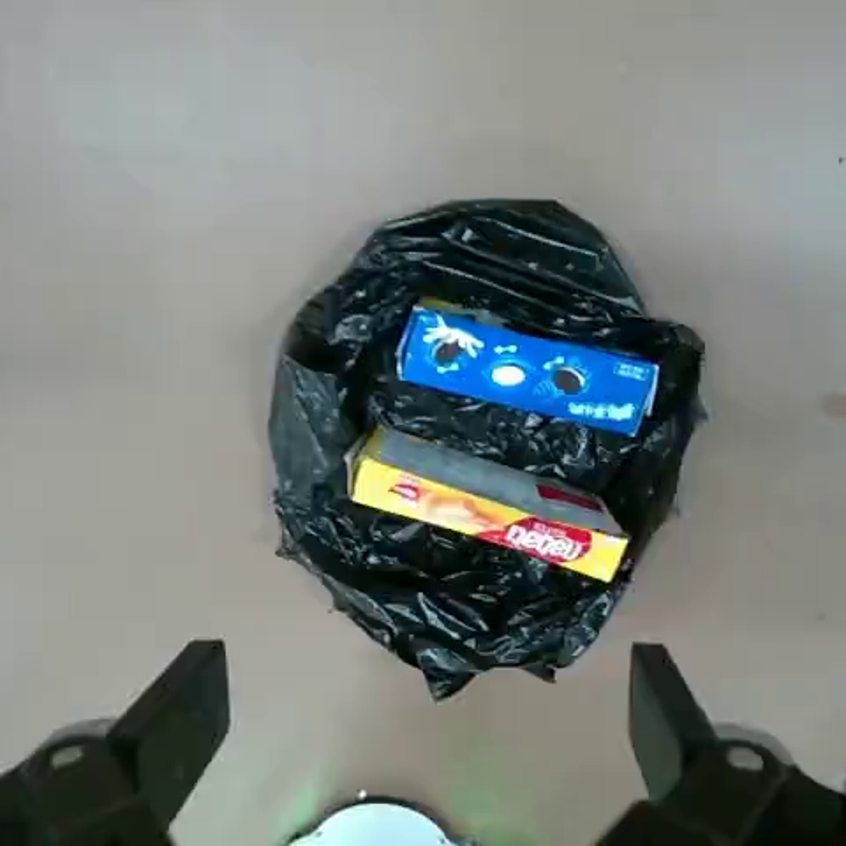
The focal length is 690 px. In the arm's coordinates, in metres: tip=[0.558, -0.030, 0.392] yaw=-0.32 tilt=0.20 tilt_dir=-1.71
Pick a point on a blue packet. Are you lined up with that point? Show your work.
Blue packet: pixel (455, 353)
Going straight down, the gripper lands at: (447, 355)
Gap right in the picture ≈ 0.006 m
Gap up in the picture ≈ 0.001 m
Picture right, in the arm's axes = (cos(yaw), sin(yaw)) = (cos(-0.32), sin(-0.32)) = (0.949, -0.315)
Picture up, in the arm's axes = (-sin(yaw), cos(yaw)) = (0.315, 0.949)
Move = gap right · picture right + gap up · picture up = 0.006 · (0.949, -0.315) + 0.001 · (0.315, 0.949) = (0.006, -0.001) m
Goal = tip + move = (0.558, -0.030) + (0.006, -0.001) = (0.564, -0.031) m
Distance to move = √(0.006² + (-0.001)²) = 0.006 m
Lined up (within 0.02 m)? 0.006 < 0.02, so yes
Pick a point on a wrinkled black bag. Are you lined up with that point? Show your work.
Wrinkled black bag: pixel (462, 607)
Going straight down, the gripper lands at: (447, 355)
Gap right in the picture ≈ 0.009 m
Gap up in the picture ≈ -0.219 m
Picture right, in the arm's axes = (cos(yaw), sin(yaw)) = (cos(-0.32), sin(-0.32)) = (0.949, -0.315)
Picture up, in the arm's axes = (-sin(yaw), cos(yaw)) = (0.315, 0.949)
Move = gap right · picture right + gap up · picture up = 0.009 · (0.949, -0.315) + (-0.219) · (0.315, 0.949) = (-0.060, -0.211) m
Goal = tip + move = (0.558, -0.030) + (-0.060, -0.211) = (0.498, -0.241) m
Distance to move = √((-0.060)² + (-0.211)²) = 0.219 m
Lined up (within 0.02 m)? 0.219 ≥ 0.02, so no
